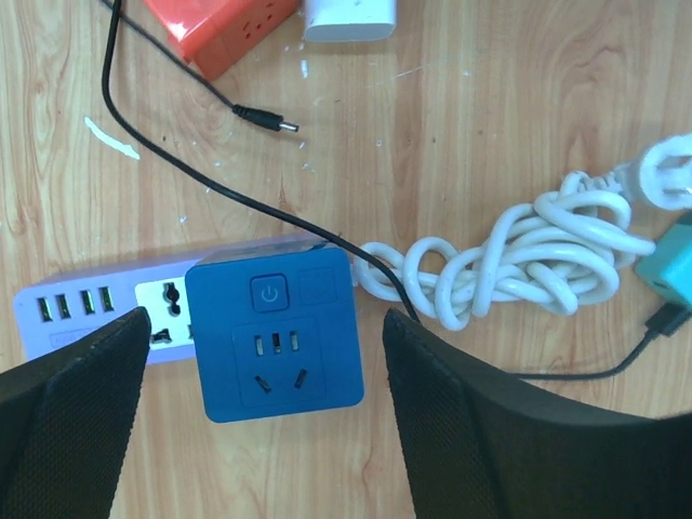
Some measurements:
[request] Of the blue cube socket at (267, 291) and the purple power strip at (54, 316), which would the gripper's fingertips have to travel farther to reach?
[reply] purple power strip
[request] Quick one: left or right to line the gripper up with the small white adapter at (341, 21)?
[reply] right
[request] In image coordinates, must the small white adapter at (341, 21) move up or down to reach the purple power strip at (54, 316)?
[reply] down
